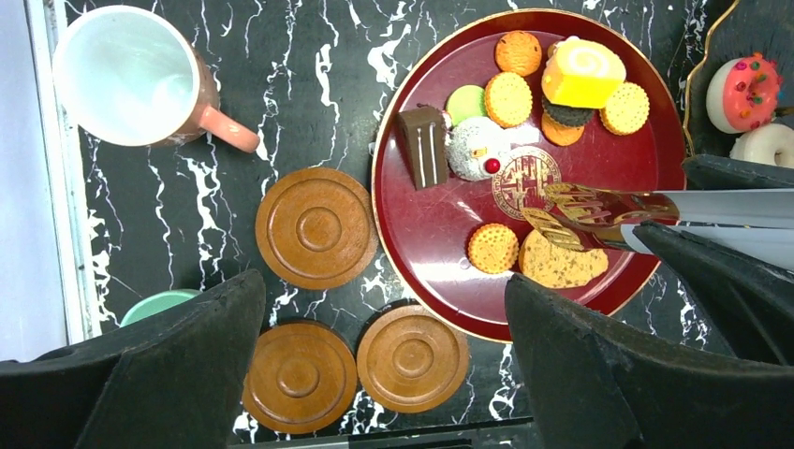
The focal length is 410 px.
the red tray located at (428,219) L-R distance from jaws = right by 0.038 m
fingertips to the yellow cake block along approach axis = 0.229 m
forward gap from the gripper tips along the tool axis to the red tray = 0.166 m
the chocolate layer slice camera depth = 0.321 m
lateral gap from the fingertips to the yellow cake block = right by 0.163 m
